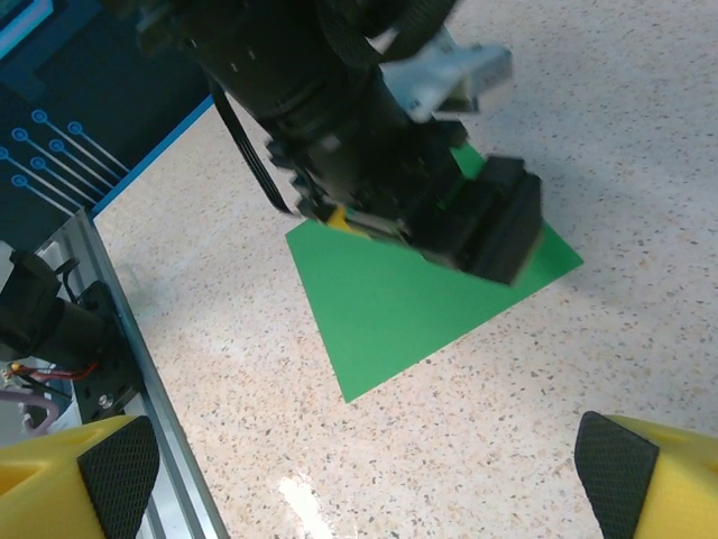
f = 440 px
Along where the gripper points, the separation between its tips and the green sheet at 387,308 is 23 centimetres.
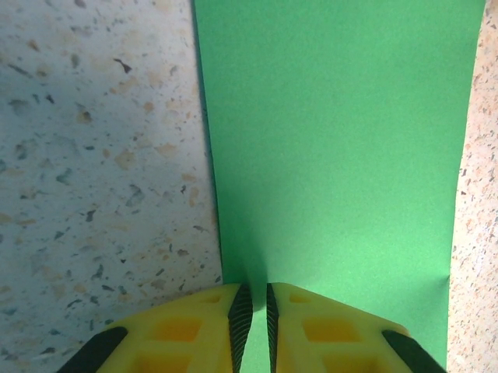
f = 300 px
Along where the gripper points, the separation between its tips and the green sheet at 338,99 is 2 centimetres.
